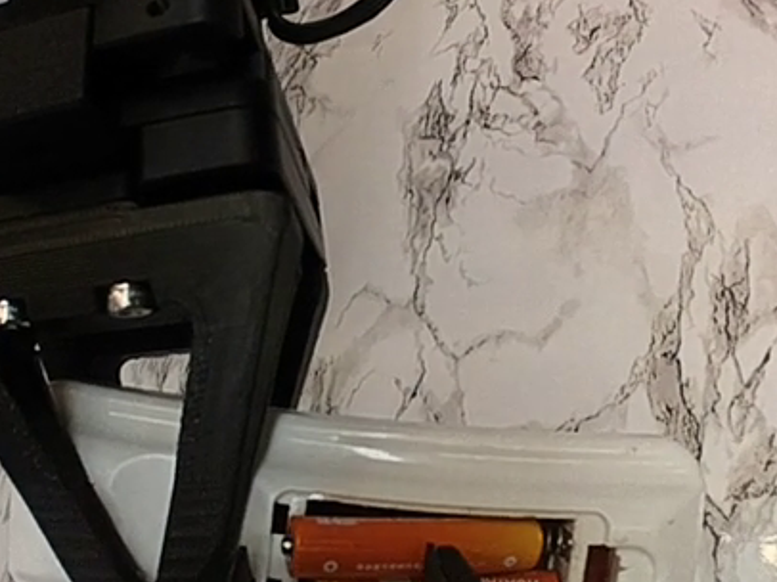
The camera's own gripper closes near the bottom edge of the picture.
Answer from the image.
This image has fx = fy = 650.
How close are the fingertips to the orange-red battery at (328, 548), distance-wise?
0.5 cm
